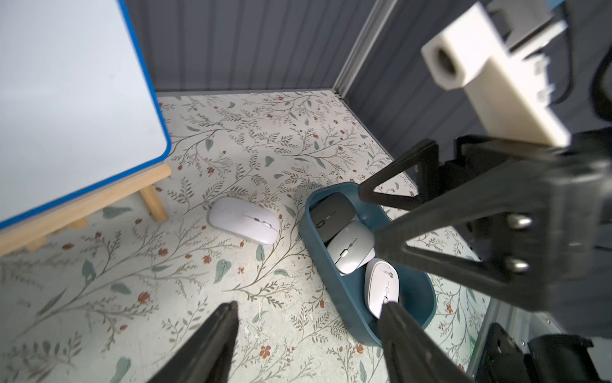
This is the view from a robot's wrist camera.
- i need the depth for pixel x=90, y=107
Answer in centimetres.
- The depth is 19.8 cm.
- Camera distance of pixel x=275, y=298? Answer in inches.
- Looks like 12.2 in.
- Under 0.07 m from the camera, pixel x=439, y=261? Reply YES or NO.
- NO
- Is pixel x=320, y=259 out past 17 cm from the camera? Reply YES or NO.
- YES
